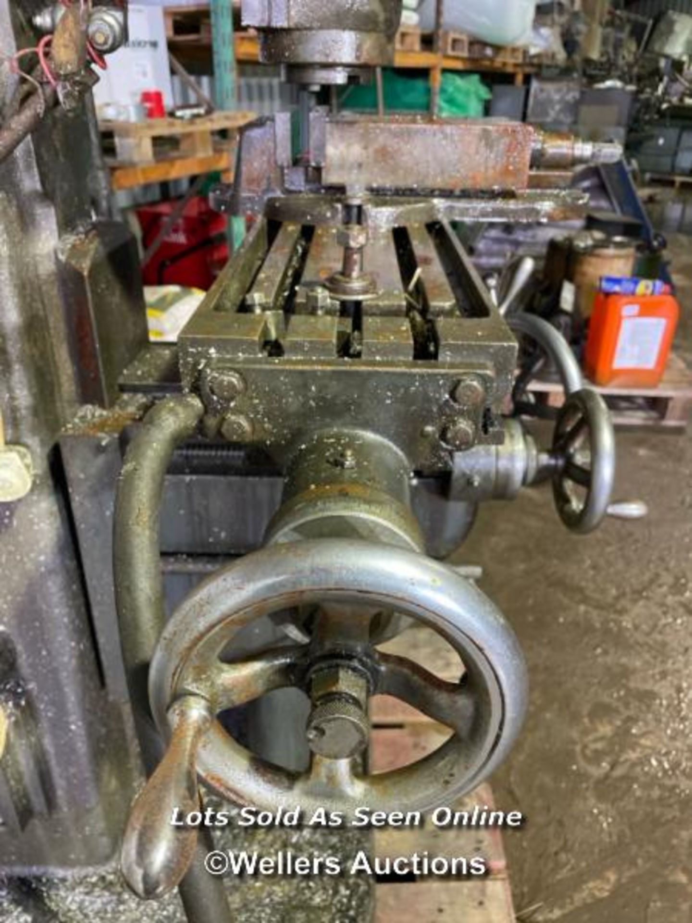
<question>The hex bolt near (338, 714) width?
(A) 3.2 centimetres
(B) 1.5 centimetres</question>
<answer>(A)</answer>
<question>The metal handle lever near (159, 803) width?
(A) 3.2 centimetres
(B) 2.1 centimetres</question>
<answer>(A)</answer>
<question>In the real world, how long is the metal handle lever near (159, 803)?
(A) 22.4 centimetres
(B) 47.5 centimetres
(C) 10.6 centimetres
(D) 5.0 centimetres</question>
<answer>(C)</answer>
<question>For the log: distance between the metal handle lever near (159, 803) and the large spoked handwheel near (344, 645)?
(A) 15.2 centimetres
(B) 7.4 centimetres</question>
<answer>(A)</answer>
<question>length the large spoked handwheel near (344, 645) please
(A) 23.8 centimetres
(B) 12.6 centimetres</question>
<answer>(A)</answer>
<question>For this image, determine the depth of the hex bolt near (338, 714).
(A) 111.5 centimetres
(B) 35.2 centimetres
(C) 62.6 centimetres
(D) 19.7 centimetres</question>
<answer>(C)</answer>
